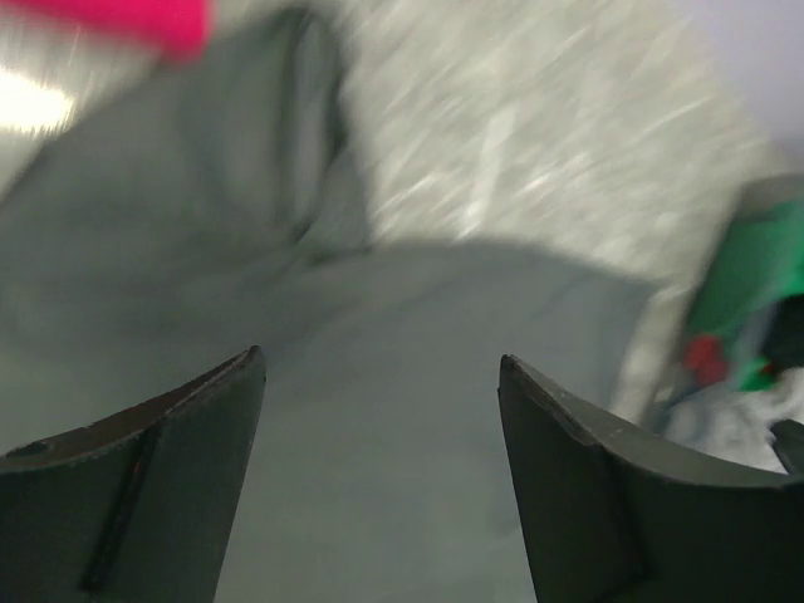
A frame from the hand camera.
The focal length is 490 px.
### To protect a centred gripper from the magenta-red t-shirt at pixel (126, 18), on which side should a bumper pad go, left or right?
left

### Scanning sideways across the image, starting from which edge, right or left, would the magenta-red t-shirt at pixel (126, 18) turn up later?
right

